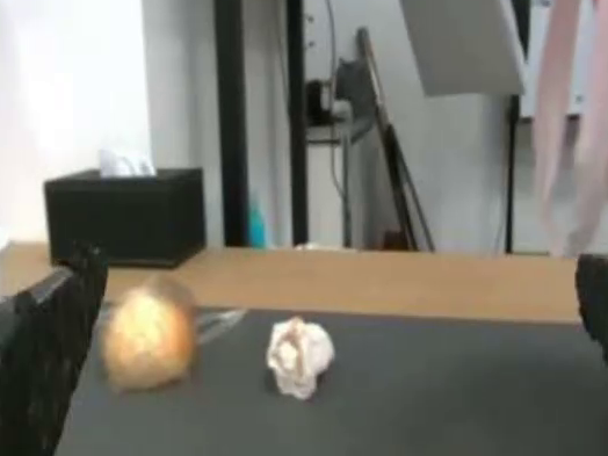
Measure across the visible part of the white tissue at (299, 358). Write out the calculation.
Actual size ≈ 5.1 cm
Endpoints: (268, 347), (326, 368)
Size in the image = √((326 - 268)² + (368 - 347)²) = 62 px
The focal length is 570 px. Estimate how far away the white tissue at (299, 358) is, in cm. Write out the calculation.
Depth = focal length · actual size / size in the image = 570 · 5.1 / 62 = 46.9 cm
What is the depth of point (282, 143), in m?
1.60
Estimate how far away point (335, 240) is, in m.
2.10
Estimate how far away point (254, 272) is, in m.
0.77
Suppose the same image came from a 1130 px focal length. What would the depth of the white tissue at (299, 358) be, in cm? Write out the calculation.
Depth = focal length · actual size / size in the image = 1130 · 5.1 / 62 = 93.0 cm
